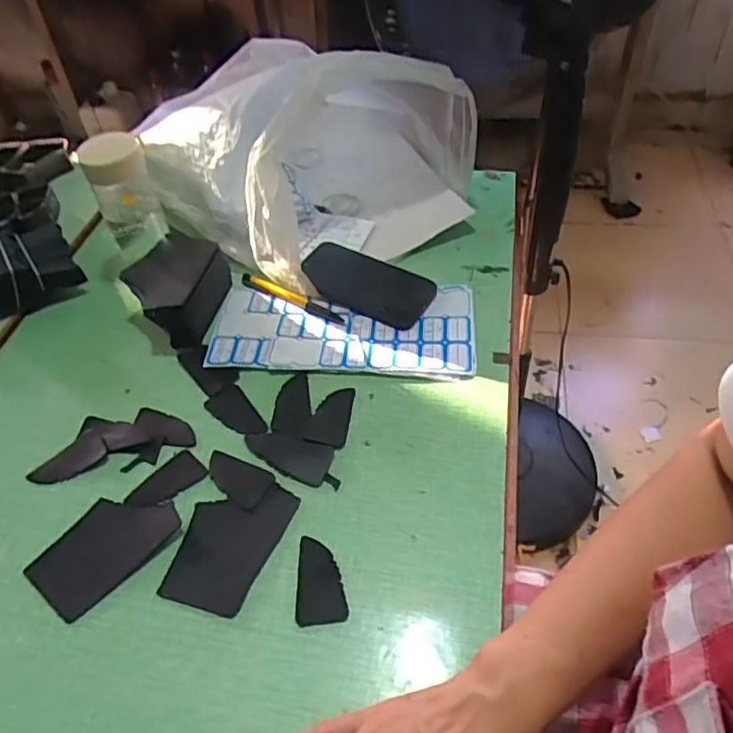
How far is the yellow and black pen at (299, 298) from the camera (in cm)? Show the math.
Edge pixels: (241, 276), (344, 320)
Actual size parallel to the image plane: about 11.9 cm
Apparent size = sqrt((344 - 241)^2 + (320 - 276)^2) = 112 px
Focal length: about 610 px
Distance from the camera = focal length * actual size / apparent size = 610 * 11.9 / 112 = 64.8 cm
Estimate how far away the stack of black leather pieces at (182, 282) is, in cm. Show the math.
Edge pixels: (135, 262), (200, 344)
Actual size parallel to the image plane: about 10.7 cm
Apparent size = sqrt((200 - 135)^2 + (344 - 262)^2) = 105 px
Distance from the camera = focal length * actual size / apparent size = 610 * 10.7 / 105 = 62.2 cm
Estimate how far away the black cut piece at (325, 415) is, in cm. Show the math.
Edge pixels: (276, 399), (350, 419)
Actual size parallel to the image plane: about 7.0 cm
Apparent size = sqrt((350 - 276)^2 + (419 - 399)^2) = 77 px
Distance from the camera = focal length * actual size / apparent size = 610 * 7.0 / 77 = 55.5 cm
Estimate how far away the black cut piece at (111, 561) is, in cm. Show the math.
Edge pixels: (52, 608), (171, 502)
Actual size parallel to the image plane: about 12.4 cm
Apparent size = sqrt((171 - 52)^2 + (608 - 502)^2) = 159 px
Distance from the camera = focal length * actual size / apparent size = 610 * 12.4 / 159 = 47.6 cm
